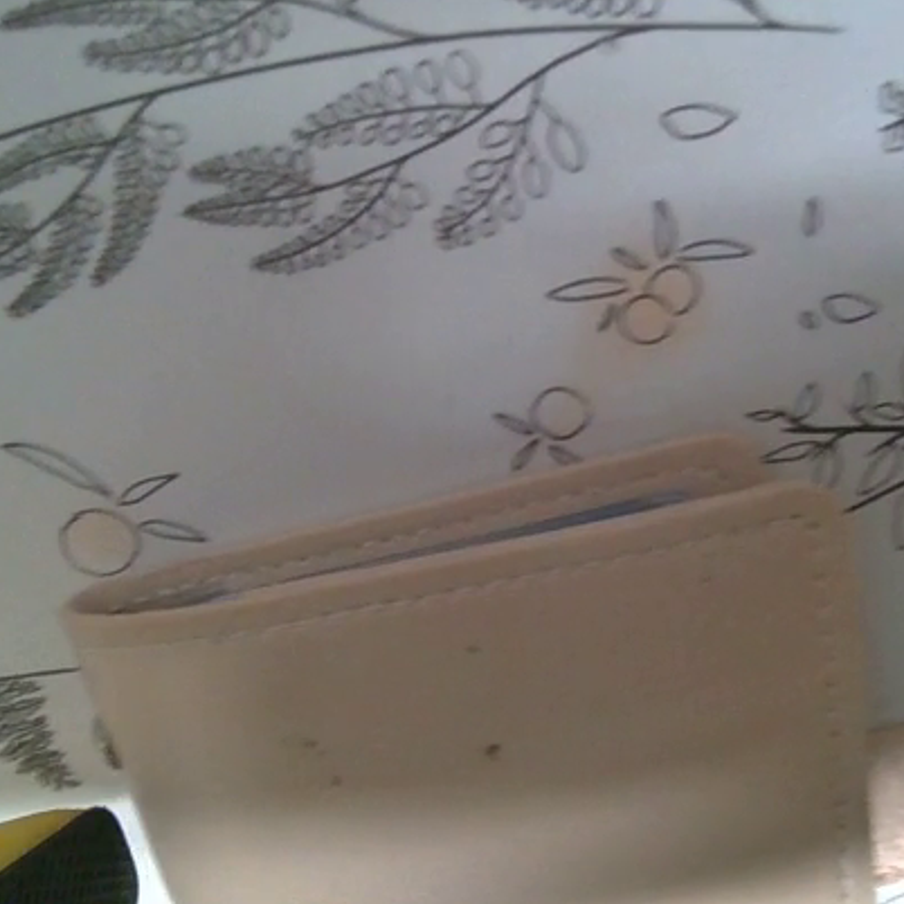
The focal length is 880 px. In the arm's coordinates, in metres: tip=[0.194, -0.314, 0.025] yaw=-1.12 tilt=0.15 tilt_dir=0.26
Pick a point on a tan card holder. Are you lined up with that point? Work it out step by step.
Tan card holder: at (464, 747)
Where the gripper would land: (550, 846)
Gap right in the image ≈ -0.008 m
Gap up in the image ≈ 0.014 m
Image right, in the arm's axes = (cos(yaw), sin(yaw)) = (cos(-1.12), sin(-1.12)) = (0.436, -0.900)
Image up, in the arm's axes = (-sin(yaw), cos(yaw)) = (0.900, 0.436)
Move = gap right × image right + gap up × image up = -0.008 × (0.436, -0.900) + 0.014 × (0.900, 0.436) = (0.009, 0.013) m
Target = tip + move = (0.194, -0.314) + (0.009, 0.013) = (0.203, -0.301) m
Length of the move = √(0.009² + 0.013²) = 0.016 m
Lined up (within 0.02 m)? 0.016 < 0.02, so yes
